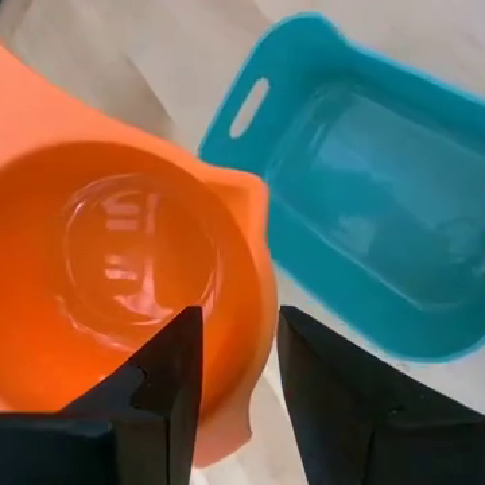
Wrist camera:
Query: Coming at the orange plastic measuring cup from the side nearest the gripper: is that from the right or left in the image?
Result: right
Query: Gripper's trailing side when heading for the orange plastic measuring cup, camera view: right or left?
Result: right
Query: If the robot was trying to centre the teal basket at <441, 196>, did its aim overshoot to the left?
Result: yes
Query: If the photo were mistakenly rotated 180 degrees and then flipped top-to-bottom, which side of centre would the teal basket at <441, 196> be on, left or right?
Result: left
